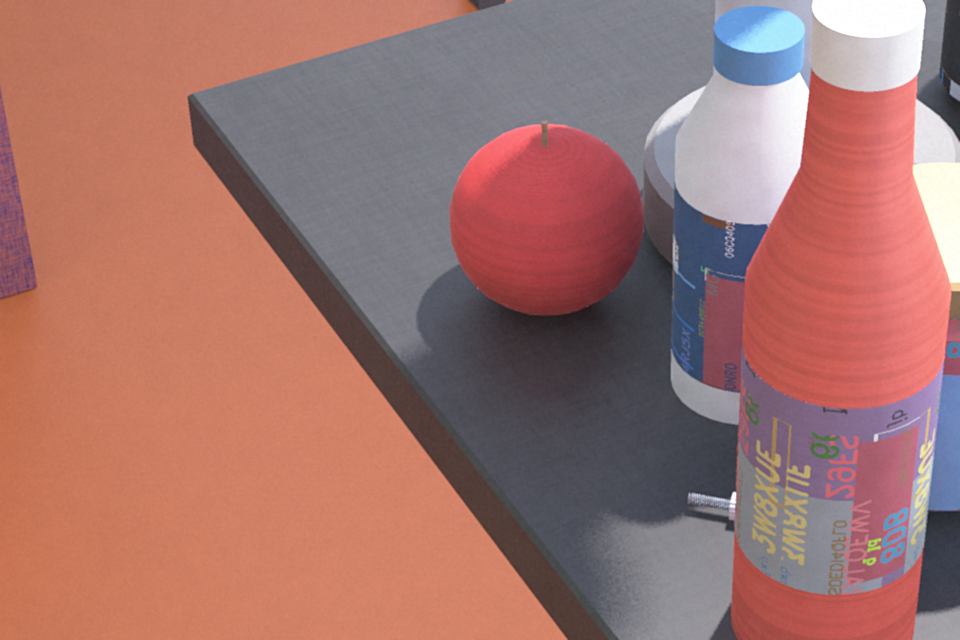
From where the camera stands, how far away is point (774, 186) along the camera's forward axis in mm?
797

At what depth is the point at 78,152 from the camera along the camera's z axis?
2.480m

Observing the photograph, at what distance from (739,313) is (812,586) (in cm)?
12.8

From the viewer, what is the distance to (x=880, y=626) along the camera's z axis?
2.456ft

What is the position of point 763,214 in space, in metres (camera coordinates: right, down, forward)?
(0.096, -0.036, 0.804)

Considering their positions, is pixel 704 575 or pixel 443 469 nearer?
pixel 704 575

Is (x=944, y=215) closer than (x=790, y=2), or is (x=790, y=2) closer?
(x=944, y=215)

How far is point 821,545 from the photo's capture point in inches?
28.48

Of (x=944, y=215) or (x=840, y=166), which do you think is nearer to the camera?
(x=840, y=166)

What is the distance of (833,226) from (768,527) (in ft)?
0.366

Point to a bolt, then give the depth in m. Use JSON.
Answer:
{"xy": [714, 503], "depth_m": 0.820}

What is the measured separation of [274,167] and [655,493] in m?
0.257

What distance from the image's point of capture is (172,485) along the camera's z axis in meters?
2.062

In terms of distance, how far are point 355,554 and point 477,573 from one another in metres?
0.105

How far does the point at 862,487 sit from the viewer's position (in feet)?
2.323

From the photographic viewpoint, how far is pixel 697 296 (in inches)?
32.91

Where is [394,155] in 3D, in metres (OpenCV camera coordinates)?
(-0.036, -0.070, 1.007)

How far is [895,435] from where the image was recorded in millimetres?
699
